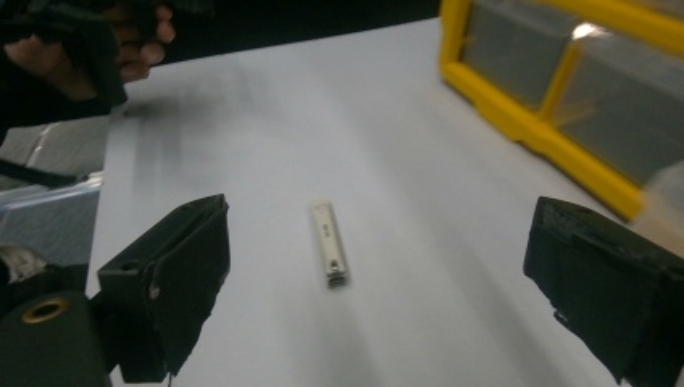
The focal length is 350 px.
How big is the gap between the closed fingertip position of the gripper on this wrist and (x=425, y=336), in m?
0.114

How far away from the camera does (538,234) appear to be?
83 mm

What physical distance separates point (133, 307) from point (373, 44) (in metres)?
0.463

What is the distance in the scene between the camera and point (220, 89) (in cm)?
38.9

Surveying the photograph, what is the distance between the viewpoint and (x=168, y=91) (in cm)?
39.0

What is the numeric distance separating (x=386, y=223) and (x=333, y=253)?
5.0cm

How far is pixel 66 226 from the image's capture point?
0.876m

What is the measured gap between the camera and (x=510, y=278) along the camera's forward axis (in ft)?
0.709

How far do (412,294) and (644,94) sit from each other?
7.40 inches

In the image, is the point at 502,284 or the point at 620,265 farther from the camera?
the point at 502,284

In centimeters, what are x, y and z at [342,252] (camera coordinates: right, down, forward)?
(0.1, 3.9, 23.3)

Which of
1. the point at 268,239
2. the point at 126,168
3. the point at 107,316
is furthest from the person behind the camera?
the point at 126,168

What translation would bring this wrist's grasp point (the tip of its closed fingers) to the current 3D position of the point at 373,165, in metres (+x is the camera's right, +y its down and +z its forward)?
(0.018, -0.030, 0.181)

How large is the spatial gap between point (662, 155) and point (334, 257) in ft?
0.693

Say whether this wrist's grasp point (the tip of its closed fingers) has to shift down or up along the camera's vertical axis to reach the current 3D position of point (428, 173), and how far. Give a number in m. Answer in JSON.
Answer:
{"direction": "up", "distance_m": 0.023}

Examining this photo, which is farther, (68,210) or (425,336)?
(68,210)

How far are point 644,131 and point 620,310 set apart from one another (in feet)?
0.720

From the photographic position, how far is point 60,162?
3.247ft

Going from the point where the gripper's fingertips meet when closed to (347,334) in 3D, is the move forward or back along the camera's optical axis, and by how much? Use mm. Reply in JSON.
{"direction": "forward", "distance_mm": 82}

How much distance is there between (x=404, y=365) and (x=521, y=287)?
8.8 cm

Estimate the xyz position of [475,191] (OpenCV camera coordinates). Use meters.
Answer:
(0.103, -0.002, 0.269)

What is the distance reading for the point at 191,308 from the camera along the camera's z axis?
0.245ft

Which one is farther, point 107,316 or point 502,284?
point 502,284

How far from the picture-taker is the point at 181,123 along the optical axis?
13.60 inches

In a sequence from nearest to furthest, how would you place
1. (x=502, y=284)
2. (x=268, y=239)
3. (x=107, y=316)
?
(x=107, y=316) → (x=502, y=284) → (x=268, y=239)

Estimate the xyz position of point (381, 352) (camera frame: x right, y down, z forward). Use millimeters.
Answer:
(21, 85, 187)

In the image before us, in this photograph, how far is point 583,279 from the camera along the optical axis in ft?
0.234
